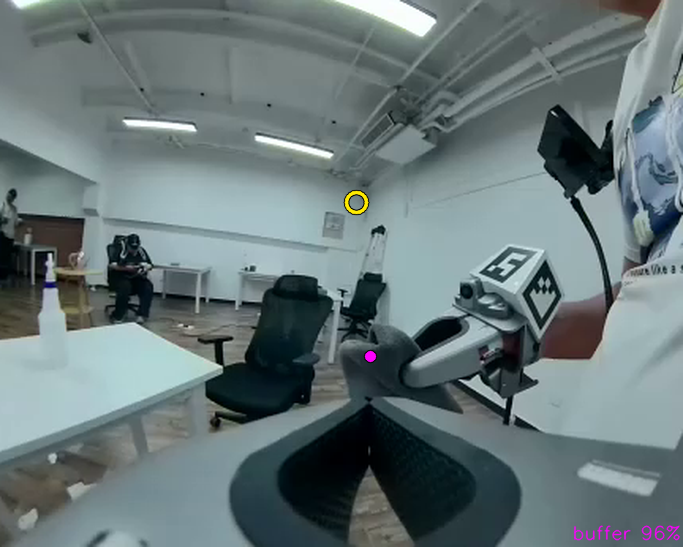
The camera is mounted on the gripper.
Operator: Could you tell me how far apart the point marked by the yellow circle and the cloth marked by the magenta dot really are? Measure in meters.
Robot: 5.12 m or so.
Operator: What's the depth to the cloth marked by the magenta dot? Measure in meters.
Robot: It's roughly 0.20 m from the lens.
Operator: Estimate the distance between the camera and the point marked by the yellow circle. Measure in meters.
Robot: About 5.06 m from the camera.
